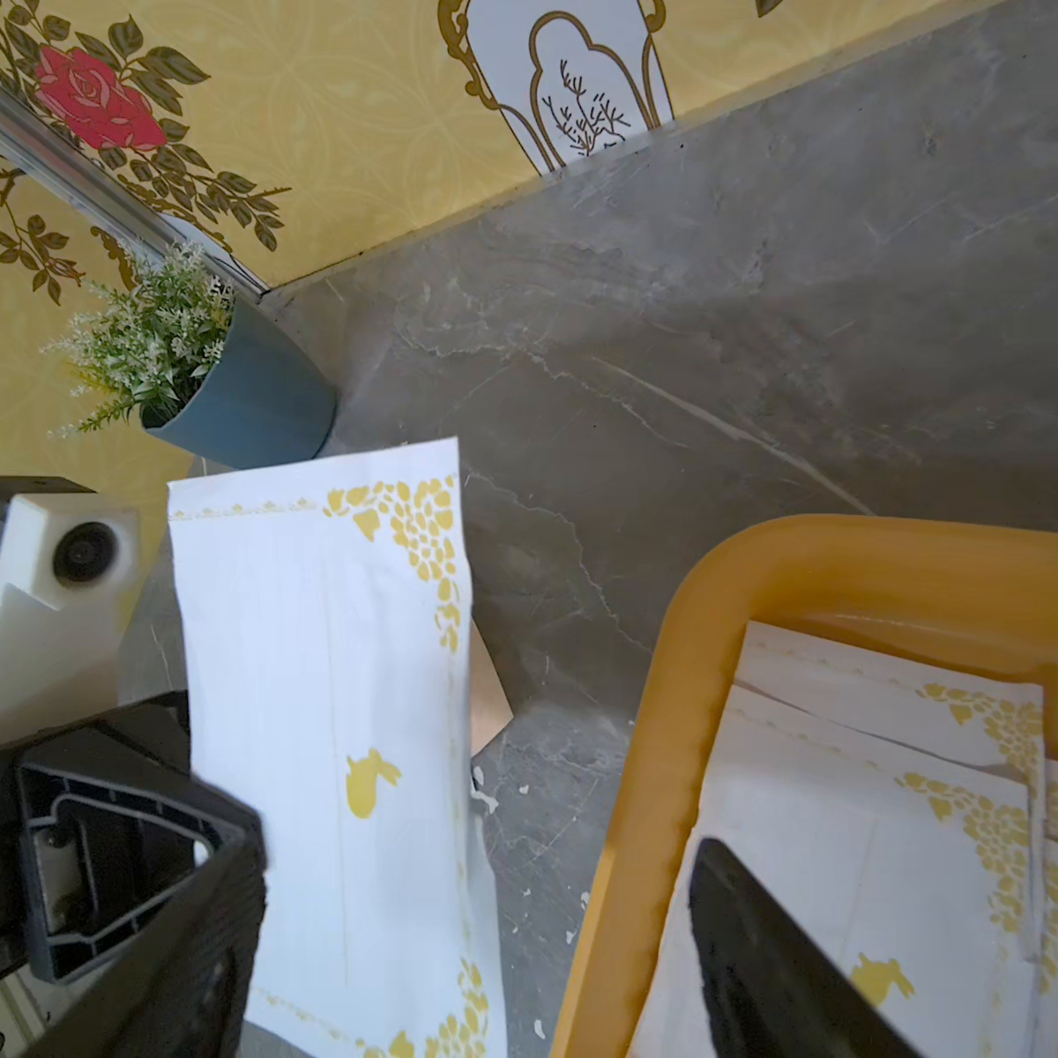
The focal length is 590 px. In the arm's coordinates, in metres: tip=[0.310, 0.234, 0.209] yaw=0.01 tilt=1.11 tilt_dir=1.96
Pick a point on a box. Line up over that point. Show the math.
Box: at (875, 559)
Spot straight below the gripper: (767, 892)
Gap right in the image ≈ 0.070 m
Gap up in the image ≈ 0.095 m
Image right, in the arm's axes = (cos(yaw), sin(yaw)) = (cos(0.01), sin(0.01)) = (1.000, 0.010)
Image up, in the arm's axes = (-sin(yaw), cos(yaw)) = (-0.010, 1.000)
Move = gap right × image right + gap up × image up = 0.070 × (1.000, 0.010) + 0.095 × (-0.010, 1.000) = (0.069, 0.096) m
New position = tip + move = (0.310, 0.234) + (0.069, 0.096) = (0.379, 0.330) m
Distance to move = √(0.069² + 0.096²) = 0.118 m
Lined up before the move (within 0.02 m)? 0.118 ≥ 0.02, so no
